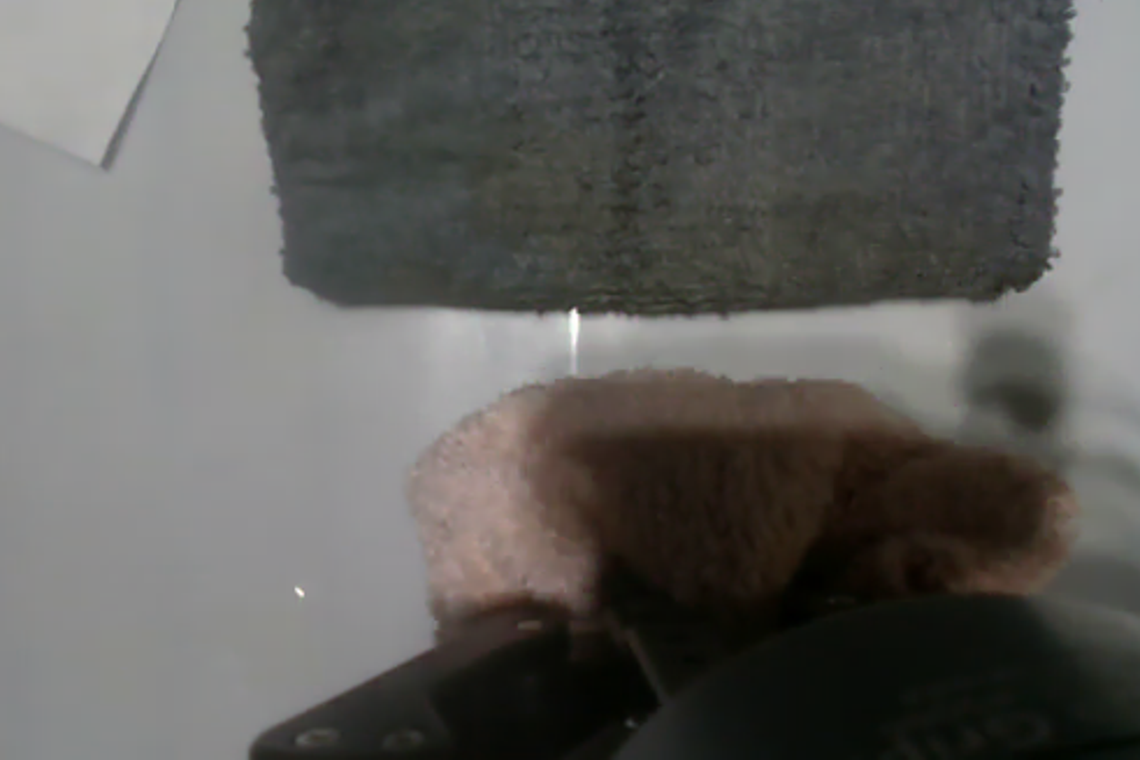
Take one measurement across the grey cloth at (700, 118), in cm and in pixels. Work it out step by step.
True size ≈ 18.2 cm
Endpoints: (265, 118), (1057, 118)
Size in the image = 1057 - 265 = 792 px
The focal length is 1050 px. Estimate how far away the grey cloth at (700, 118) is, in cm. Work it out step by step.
Distance = focal length * true size / size in the image = 1050 * 18.2 / 792 = 24.1 cm
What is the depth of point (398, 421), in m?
0.297
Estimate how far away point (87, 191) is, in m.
0.298
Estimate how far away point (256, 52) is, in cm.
24.1
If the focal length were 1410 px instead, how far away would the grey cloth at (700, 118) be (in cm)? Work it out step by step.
Distance = focal length * true size / size in the image = 1410 * 18.2 / 792 = 32.4 cm
